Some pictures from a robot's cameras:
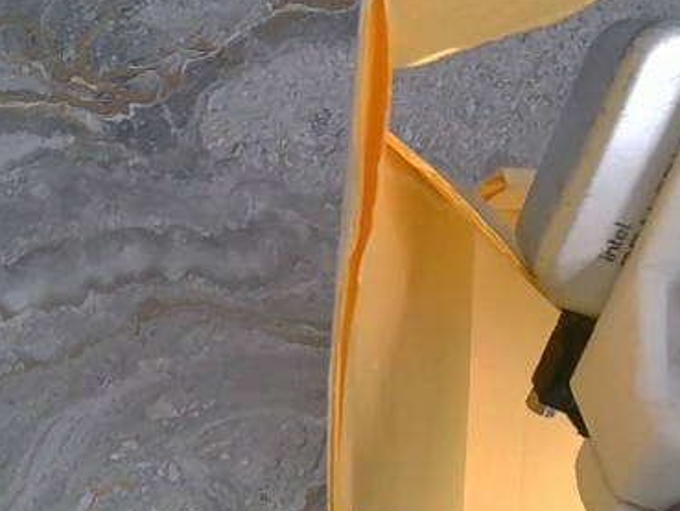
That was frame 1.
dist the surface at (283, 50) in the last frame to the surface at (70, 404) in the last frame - 6 inches
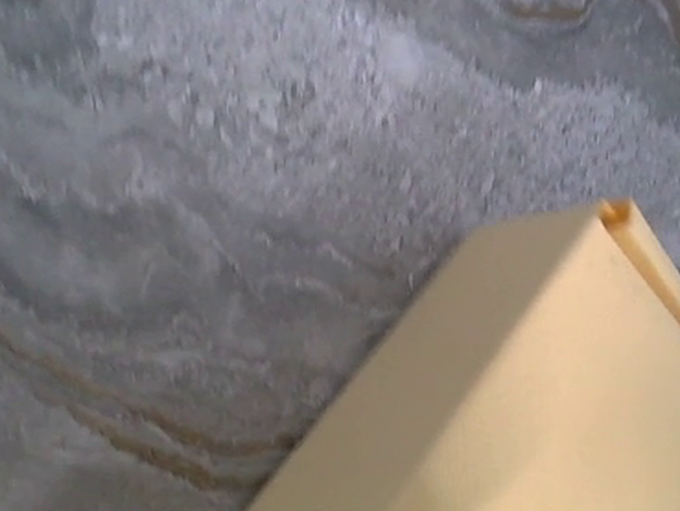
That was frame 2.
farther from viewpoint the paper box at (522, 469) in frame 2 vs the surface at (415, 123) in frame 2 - the surface at (415, 123) in frame 2
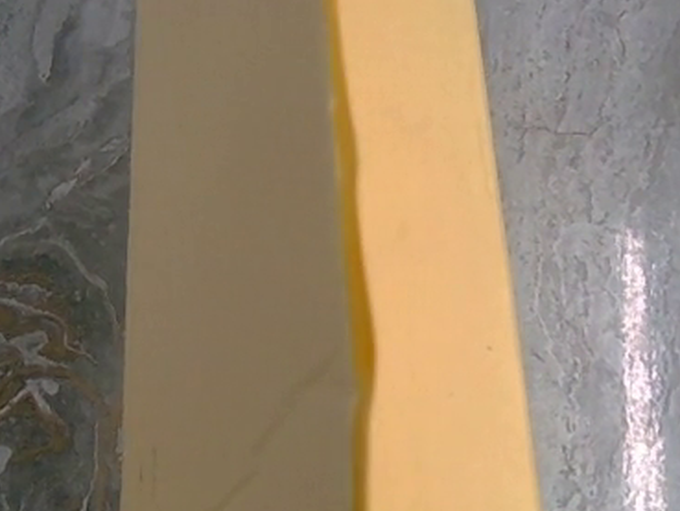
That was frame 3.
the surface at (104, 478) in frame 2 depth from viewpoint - 5 inches
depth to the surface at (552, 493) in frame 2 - 5 inches
